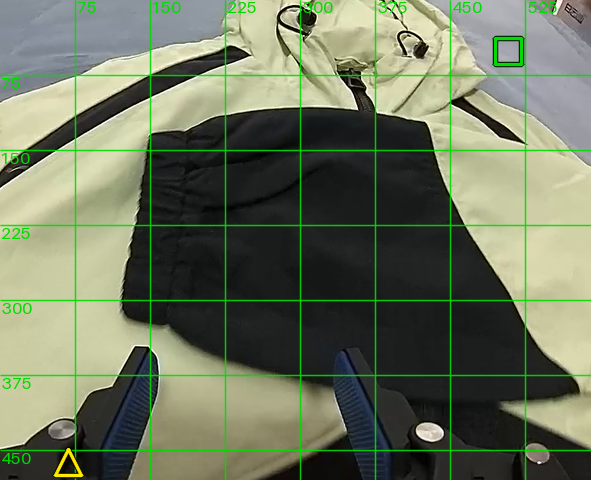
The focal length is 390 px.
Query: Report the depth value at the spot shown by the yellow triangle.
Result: Roughly 6.5 cm from the viewpoint.
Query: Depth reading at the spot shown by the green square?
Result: I'd estimate 41.9 cm.
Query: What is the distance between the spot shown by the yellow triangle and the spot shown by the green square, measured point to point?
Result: 57.9 cm
